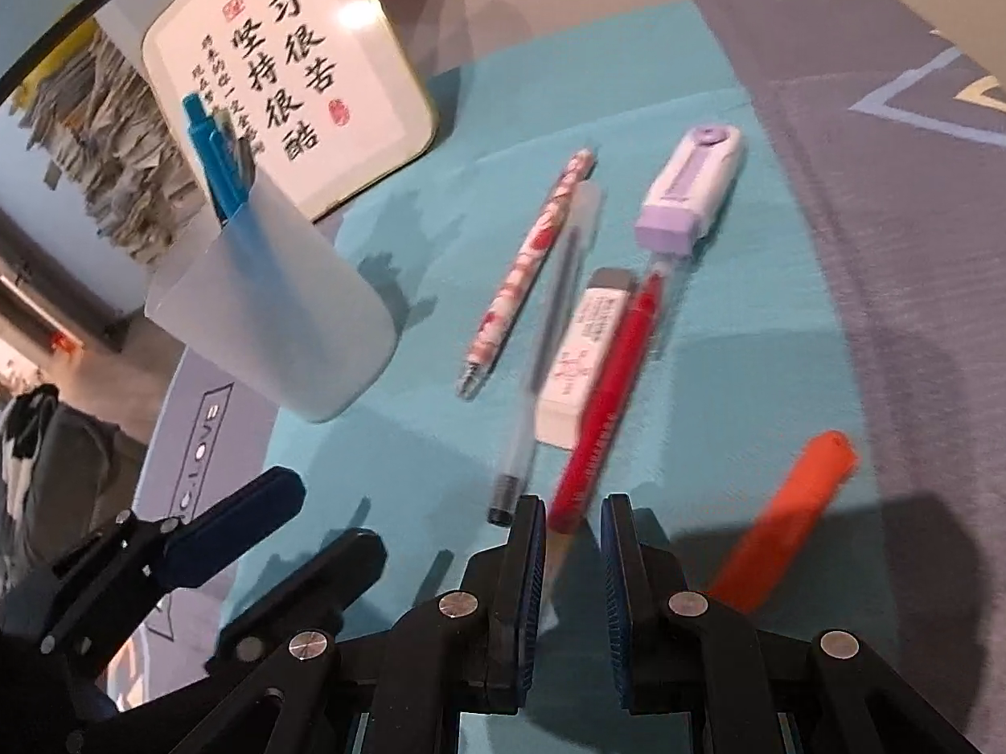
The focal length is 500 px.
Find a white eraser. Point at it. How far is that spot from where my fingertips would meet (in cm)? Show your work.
Where the fingertips would meet: pixel (579, 517), depth ≈ 12.9 cm
White eraser: pixel (585, 355), depth ≈ 15.6 cm
Forward = object depth - fingertip depth = 15.6 - 12.9 = 2.7 cm
Right of the fingertips ≈ 0.2 cm
Down from the fingertips ≈ -4.4 cm
Straight-line distance = sqrt(forward^2 + right^2 + down^2) = sqrt(2.7^2 + 0.2^2 + (-4.4)^2) = 5.2 cm
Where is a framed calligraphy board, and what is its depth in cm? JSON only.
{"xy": [291, 74], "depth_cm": 24.8}
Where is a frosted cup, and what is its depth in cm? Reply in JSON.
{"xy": [275, 315], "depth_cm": 15.6}
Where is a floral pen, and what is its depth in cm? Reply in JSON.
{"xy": [528, 267], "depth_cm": 19.1}
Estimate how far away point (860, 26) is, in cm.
21.7
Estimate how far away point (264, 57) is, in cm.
23.7
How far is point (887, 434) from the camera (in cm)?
11.9
